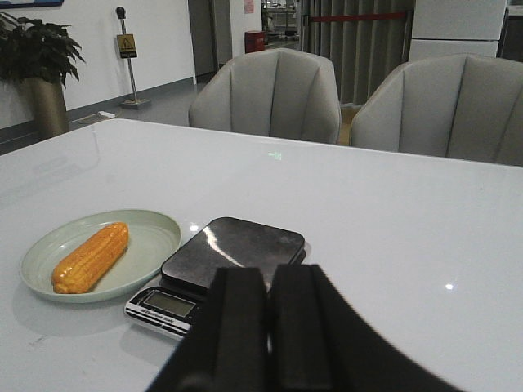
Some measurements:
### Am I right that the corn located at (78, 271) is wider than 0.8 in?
Yes

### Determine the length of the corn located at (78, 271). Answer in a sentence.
Tip to tip, the corn located at (78, 271) measures about 4.6 in.

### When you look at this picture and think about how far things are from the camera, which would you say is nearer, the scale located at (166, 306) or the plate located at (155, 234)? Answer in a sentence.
The nearer to the camera, of the scale located at (166, 306) and the plate located at (155, 234), is the scale.

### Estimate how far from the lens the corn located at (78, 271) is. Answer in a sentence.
Measured from the camera, the corn located at (78, 271) is 18.1 in away.

